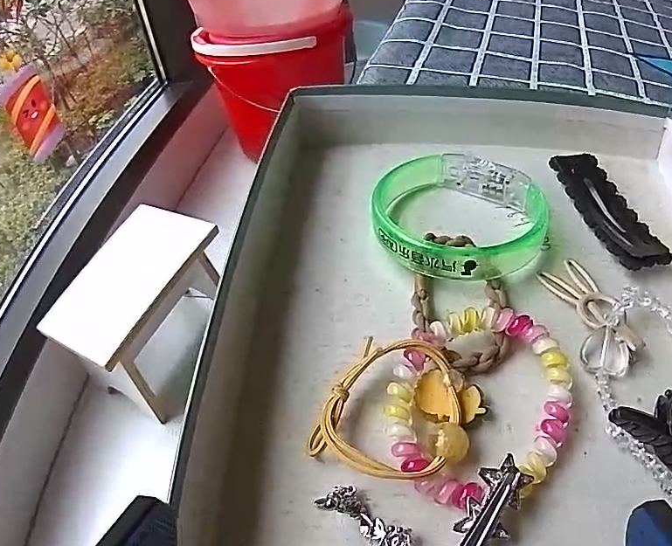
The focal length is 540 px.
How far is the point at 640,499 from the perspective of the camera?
147 millimetres

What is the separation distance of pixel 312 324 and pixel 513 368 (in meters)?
0.079

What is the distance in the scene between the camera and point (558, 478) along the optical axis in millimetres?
157

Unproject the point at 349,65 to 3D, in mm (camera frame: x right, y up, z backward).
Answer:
(20, 469, -1156)

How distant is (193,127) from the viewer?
3.943ft

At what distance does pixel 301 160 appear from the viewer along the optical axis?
11.01 inches

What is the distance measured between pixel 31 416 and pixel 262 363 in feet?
2.444

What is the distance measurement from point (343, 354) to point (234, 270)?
0.051 metres

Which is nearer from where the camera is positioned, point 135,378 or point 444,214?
point 444,214

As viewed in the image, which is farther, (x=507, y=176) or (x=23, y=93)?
(x=23, y=93)

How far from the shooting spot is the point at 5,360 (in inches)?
27.95

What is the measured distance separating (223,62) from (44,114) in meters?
0.355

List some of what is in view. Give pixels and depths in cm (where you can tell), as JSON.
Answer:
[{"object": "pink-yellow bead bracelet", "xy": [555, 397]}, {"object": "green bangle", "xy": [459, 222]}, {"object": "black snap clip", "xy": [607, 213], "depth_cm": 22.8}, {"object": "small silver charm", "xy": [367, 528], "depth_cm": 15.4}, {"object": "grey tray", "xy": [253, 239], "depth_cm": 21.6}, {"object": "yellow cord tie", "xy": [345, 423]}]

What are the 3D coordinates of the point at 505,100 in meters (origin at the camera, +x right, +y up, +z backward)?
(0.085, 0.092, -0.261)

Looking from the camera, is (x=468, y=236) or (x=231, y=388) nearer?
(x=231, y=388)

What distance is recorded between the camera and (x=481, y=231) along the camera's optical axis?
23.4 cm

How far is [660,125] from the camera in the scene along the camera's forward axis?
24.9cm

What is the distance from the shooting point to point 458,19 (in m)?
0.407
